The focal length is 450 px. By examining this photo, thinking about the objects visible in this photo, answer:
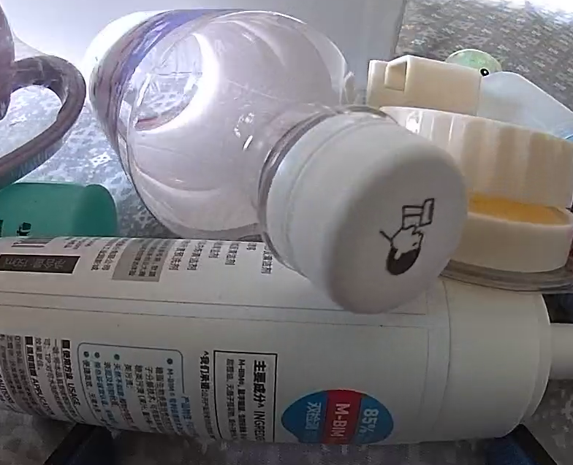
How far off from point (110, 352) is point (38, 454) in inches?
1.93

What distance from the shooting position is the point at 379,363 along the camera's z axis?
0.255ft

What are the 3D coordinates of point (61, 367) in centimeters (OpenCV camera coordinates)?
(-4.6, 2.6, 8.0)

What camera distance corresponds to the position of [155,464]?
0.099 m

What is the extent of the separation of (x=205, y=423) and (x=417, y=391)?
0.041 meters

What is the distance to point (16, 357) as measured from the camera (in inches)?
3.17

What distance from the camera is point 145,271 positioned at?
0.086 m

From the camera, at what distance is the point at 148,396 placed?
80 millimetres

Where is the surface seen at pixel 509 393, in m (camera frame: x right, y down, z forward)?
(0.044, 0.031, 0.078)

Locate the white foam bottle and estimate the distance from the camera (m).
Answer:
(194, 342), 0.079 m

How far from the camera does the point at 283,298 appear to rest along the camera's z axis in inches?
3.21

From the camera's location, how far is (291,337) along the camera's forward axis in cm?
7.9

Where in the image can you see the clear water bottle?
[222,124]

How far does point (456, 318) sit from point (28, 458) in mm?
110

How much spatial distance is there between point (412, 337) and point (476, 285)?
0.060 feet

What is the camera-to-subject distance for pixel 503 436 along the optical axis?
3.35 inches
